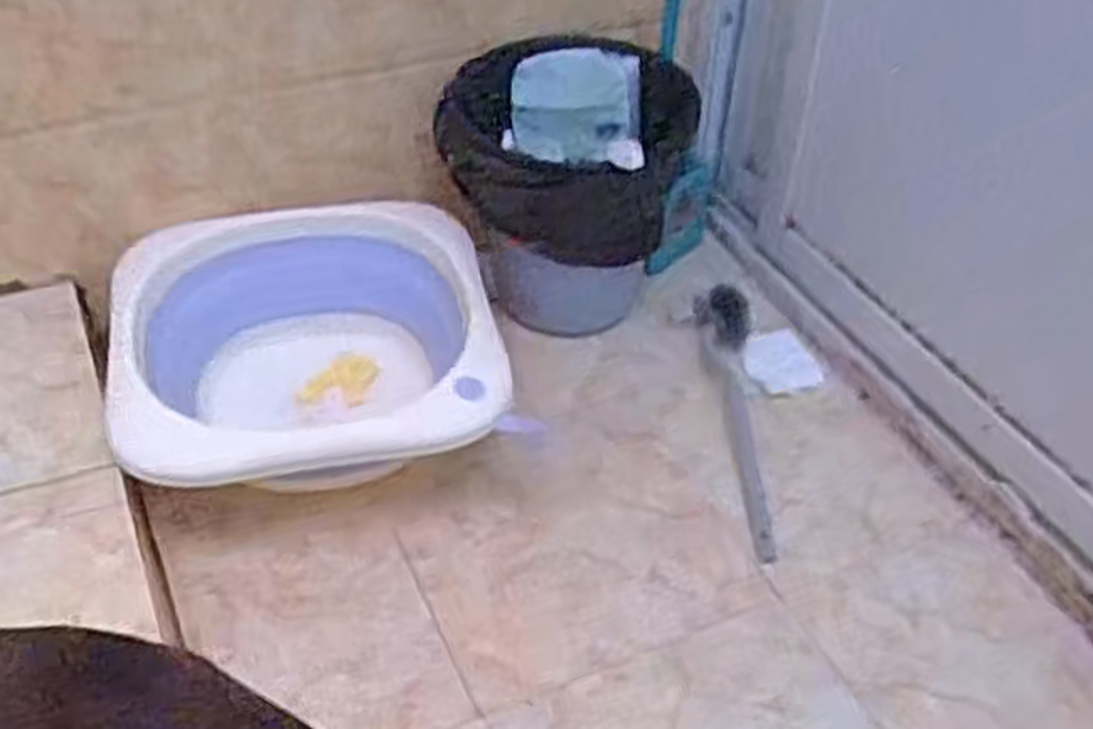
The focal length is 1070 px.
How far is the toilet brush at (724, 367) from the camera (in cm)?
111.8
